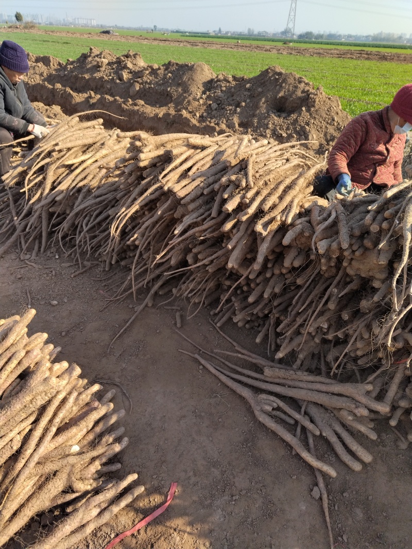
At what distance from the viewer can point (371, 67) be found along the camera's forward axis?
81.8 feet

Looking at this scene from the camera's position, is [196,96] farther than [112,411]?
Yes

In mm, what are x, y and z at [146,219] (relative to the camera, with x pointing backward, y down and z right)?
(-3455, -529, -577)

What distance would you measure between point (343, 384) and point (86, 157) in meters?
3.77

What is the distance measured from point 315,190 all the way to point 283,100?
5366 mm

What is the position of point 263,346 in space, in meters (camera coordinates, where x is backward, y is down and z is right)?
(-3.05, 0.61, 0.50)

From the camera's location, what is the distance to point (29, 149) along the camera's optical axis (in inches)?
204

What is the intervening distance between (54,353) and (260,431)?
157 cm

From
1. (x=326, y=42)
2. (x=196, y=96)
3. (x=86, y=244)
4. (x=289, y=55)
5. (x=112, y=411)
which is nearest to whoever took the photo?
(x=112, y=411)

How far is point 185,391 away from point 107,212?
216 cm

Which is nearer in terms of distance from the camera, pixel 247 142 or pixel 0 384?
pixel 0 384

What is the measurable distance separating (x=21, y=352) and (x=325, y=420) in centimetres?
202

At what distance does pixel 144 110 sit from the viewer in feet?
29.6

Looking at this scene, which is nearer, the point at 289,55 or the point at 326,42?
the point at 289,55

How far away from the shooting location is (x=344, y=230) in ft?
7.60

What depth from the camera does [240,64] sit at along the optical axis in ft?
78.3

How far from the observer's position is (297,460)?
2.38m

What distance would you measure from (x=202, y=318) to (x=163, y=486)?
1.44m

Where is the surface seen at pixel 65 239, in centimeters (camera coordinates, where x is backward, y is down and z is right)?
(-439, -43, -174)

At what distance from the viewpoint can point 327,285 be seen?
2619mm

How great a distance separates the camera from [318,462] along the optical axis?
2.24 meters

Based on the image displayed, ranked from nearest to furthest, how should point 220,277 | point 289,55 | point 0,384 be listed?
point 0,384
point 220,277
point 289,55

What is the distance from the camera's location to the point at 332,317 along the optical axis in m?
2.56
